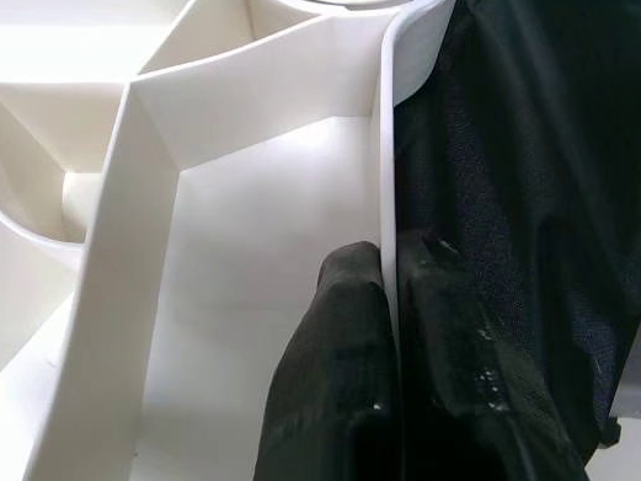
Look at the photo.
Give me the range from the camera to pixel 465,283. about 7.1 cm
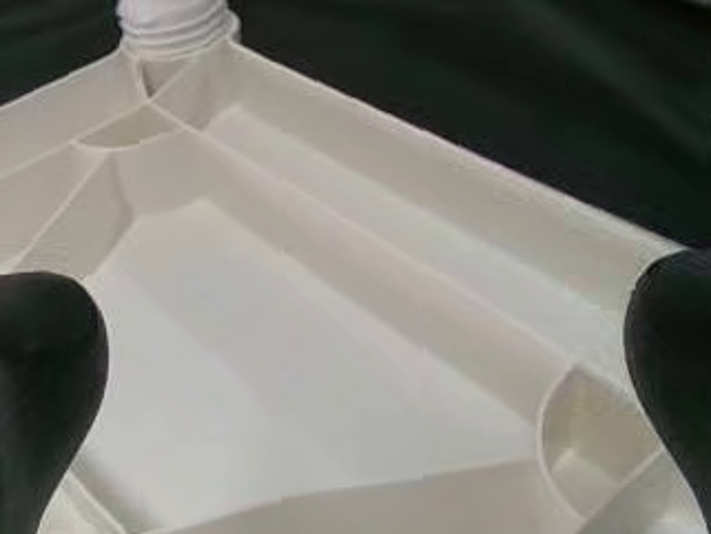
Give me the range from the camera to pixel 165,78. about 36.5 cm
